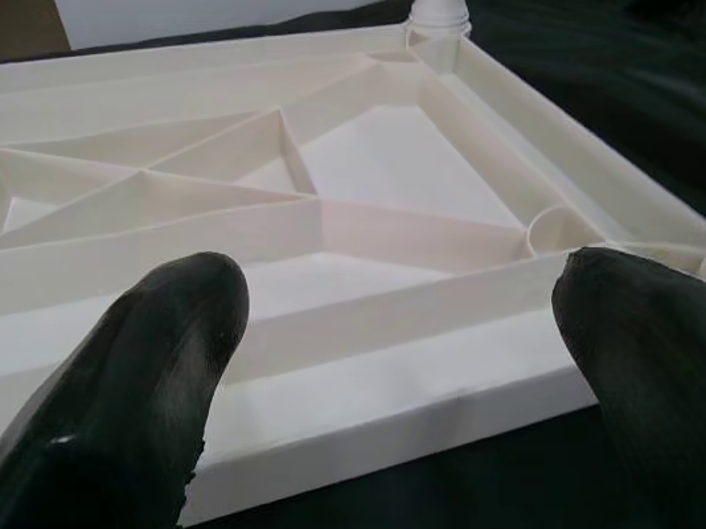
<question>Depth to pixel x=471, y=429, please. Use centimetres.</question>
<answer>Estimated at 19 cm.</answer>
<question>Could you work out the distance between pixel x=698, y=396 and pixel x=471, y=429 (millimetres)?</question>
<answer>Just about 134 mm.</answer>
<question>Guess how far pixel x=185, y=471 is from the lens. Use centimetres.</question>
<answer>Roughly 8 cm from the viewpoint.</answer>
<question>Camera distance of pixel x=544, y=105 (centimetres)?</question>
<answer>It's 31 cm away.</answer>
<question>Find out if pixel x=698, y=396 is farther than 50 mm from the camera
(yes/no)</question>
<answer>yes</answer>
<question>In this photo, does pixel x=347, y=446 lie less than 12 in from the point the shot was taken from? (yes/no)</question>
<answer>yes</answer>
